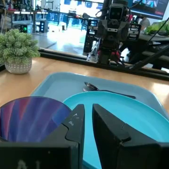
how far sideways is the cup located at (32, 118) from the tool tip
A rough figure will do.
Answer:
About 6 cm left.
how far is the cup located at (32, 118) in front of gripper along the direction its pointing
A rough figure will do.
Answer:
Still 8 cm.
